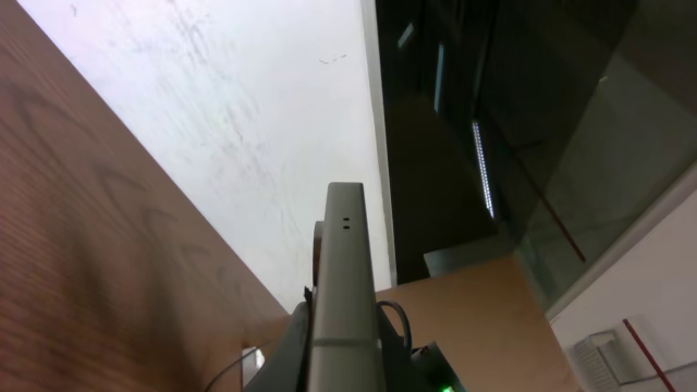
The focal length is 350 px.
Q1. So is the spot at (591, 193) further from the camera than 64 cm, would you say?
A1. Yes.

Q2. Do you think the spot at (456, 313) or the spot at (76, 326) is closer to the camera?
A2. The spot at (76, 326).

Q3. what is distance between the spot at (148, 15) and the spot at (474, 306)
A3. Approx. 104.4 cm.

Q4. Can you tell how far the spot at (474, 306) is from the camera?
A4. Approx. 106.3 cm.

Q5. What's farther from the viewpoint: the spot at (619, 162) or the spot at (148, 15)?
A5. The spot at (619, 162).

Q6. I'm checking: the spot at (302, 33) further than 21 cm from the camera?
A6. Yes.

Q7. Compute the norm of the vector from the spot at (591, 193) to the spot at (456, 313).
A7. Approx. 88.6 cm.

